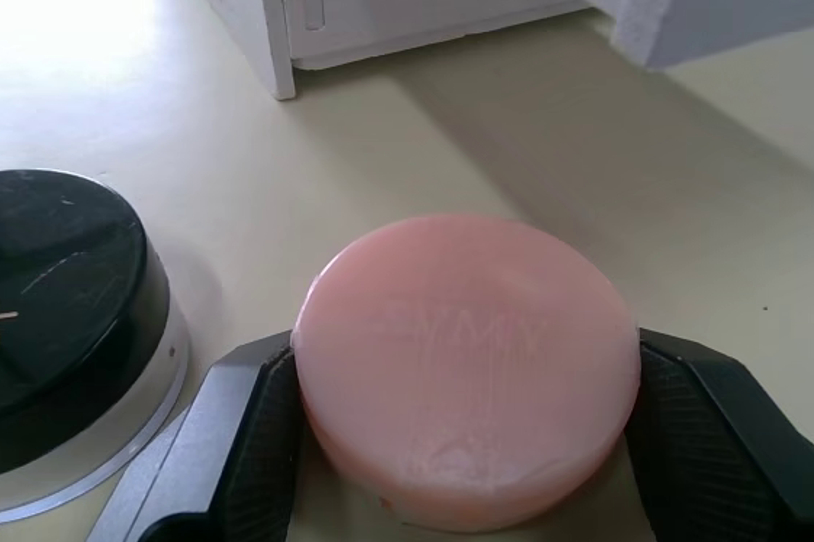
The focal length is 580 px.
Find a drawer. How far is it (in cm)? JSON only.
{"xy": [684, 0], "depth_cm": 5.2}
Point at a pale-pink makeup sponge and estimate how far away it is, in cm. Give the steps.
Pixel: (467, 351)
Edge pixels: (347, 249), (581, 482)
Apparent size = √((581 − 347)² + (482 − 249)²) = 330 px
Real size ≈ 5.3 cm
Depth = focal length × real size / apparent size = 580 × 5.3 / 330 = 9.3 cm
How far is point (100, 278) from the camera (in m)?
0.084
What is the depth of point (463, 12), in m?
0.165
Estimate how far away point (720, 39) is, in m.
0.057
